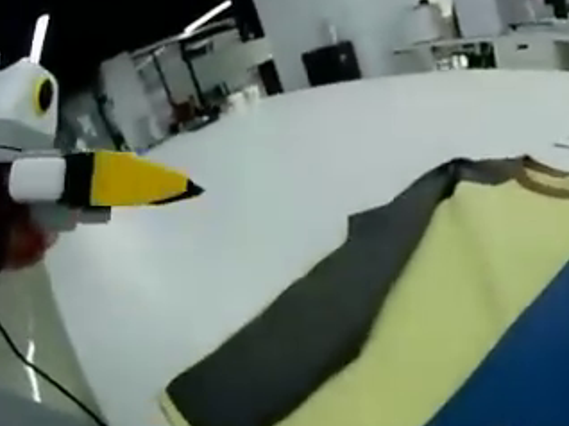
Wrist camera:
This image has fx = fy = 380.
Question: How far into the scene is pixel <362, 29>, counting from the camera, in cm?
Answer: ~262.7 centimeters

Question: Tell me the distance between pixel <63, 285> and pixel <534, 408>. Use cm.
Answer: ~71.7 centimeters

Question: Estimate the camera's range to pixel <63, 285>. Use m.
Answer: ~0.611 meters

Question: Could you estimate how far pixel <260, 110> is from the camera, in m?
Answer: ~1.422 meters

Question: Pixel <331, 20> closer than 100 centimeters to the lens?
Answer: no

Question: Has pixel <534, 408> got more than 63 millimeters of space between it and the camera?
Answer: yes

